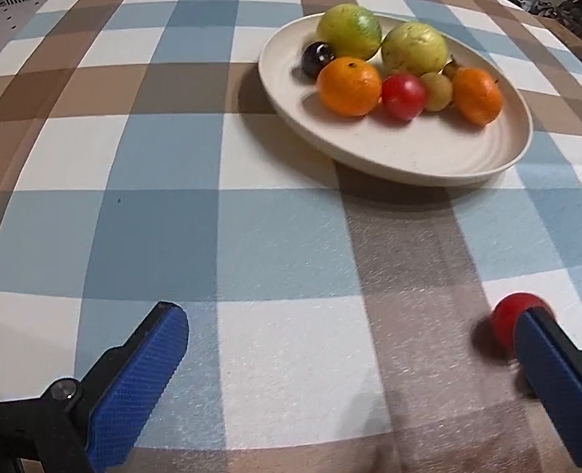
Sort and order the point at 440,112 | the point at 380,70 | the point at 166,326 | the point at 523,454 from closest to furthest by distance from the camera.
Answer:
1. the point at 166,326
2. the point at 523,454
3. the point at 440,112
4. the point at 380,70

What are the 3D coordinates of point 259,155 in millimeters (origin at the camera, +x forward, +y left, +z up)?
(232, 20, 48)

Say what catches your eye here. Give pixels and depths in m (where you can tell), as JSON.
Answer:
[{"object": "checked tablecloth", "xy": [158, 234], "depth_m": 0.196}, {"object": "cream plate", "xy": [425, 169]}, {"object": "loose tomato", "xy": [509, 312]}]

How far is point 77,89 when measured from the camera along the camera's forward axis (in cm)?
26.0

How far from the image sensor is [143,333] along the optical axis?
0.099 metres

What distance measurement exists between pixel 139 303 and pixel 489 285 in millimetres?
178

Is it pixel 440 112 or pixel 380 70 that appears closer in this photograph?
pixel 440 112

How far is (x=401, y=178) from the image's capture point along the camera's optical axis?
20.3 centimetres

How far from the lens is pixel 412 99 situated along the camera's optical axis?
0.780 feet

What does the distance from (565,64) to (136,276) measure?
0.524 meters

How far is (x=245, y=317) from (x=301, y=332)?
26mm

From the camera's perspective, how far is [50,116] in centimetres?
24.1

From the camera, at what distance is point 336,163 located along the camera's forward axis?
0.766 ft

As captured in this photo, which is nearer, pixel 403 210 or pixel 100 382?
pixel 100 382

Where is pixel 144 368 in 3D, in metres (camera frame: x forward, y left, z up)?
(0.092, 0.038, -0.034)

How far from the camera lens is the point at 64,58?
285mm

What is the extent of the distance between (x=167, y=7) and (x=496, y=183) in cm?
35.7

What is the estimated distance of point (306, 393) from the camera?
15.7 centimetres
